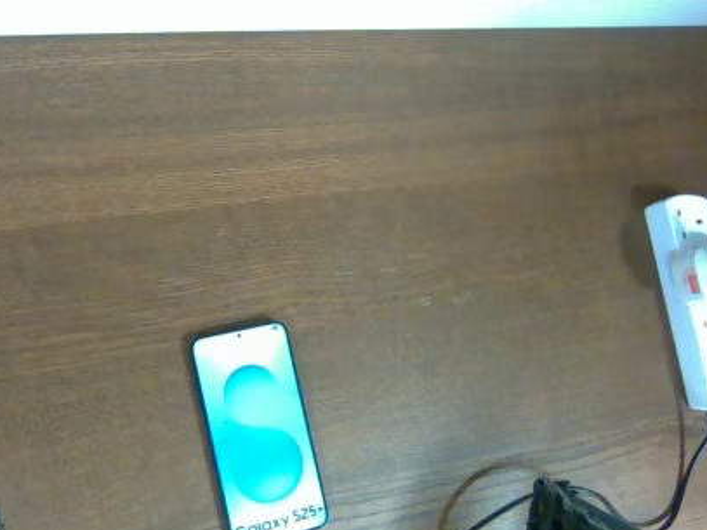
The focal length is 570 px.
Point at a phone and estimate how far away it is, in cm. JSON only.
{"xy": [259, 433], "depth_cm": 41.9}
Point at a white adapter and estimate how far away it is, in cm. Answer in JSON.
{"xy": [704, 277], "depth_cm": 49.9}
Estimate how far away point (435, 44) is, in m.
0.523
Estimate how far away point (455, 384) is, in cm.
47.9
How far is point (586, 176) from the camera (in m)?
0.549
